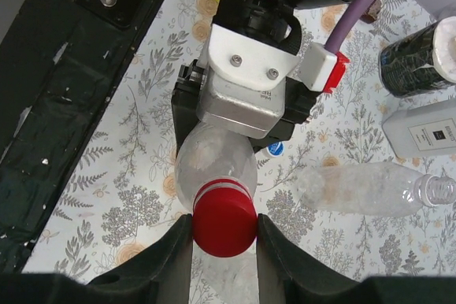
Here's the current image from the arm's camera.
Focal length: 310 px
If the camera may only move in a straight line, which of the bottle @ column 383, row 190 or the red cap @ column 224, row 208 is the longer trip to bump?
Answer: The bottle
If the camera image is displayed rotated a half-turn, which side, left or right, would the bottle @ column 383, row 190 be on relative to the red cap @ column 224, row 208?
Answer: Left
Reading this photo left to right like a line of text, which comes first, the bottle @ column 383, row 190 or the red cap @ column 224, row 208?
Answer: The red cap
